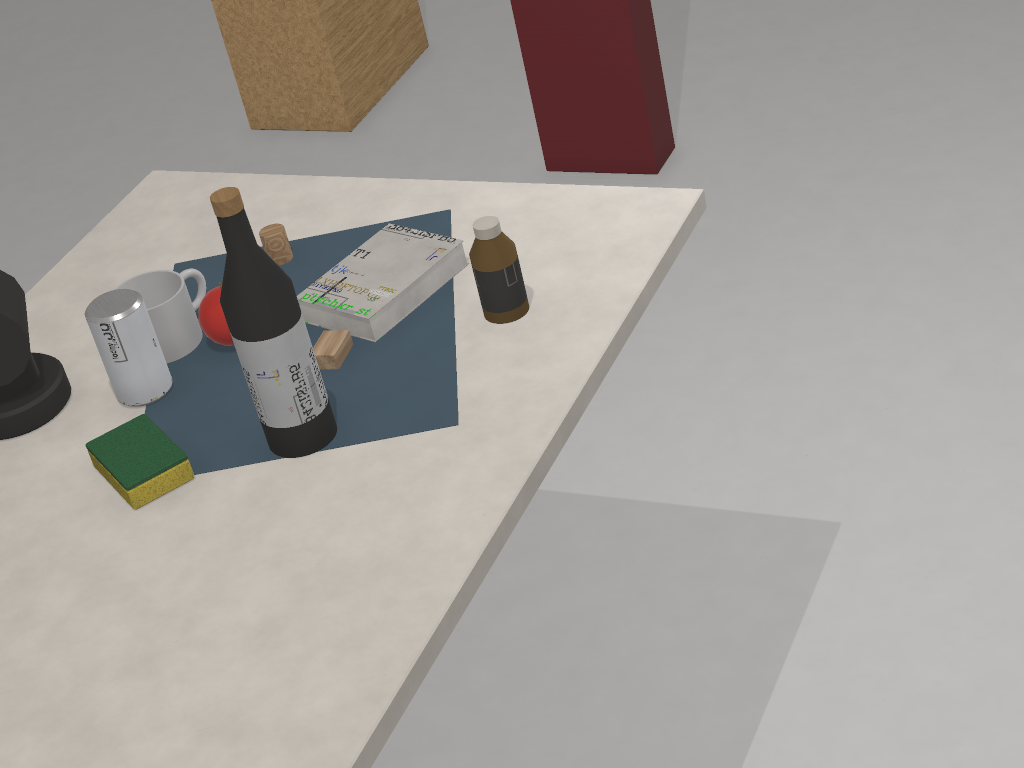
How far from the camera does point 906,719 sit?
269.5 cm

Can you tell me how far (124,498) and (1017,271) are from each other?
2.08 meters

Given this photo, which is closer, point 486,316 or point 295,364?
point 295,364

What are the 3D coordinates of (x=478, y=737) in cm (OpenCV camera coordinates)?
(-5.0, 52.8, 283.4)

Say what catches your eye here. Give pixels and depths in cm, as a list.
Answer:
- can [128, 347]: 210.4 cm
- block [332, 348]: 213.4 cm

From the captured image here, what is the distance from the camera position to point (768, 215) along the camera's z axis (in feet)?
12.77

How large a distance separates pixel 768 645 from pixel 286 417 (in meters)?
1.15

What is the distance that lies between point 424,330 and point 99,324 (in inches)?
14.26

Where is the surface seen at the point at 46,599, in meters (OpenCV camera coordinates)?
(-0.465, 0.215, 1.895)

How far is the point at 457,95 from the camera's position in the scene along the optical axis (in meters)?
4.64

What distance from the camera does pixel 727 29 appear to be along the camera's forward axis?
4.65m

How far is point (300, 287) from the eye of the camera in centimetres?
230.0

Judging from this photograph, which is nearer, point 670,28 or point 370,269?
point 370,269

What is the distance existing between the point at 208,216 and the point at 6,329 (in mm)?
469

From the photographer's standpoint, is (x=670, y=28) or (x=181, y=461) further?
(x=670, y=28)

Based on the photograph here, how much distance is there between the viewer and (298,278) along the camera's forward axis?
2.32 metres

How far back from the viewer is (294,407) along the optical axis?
6.475 ft

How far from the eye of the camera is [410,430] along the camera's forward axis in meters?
2.01
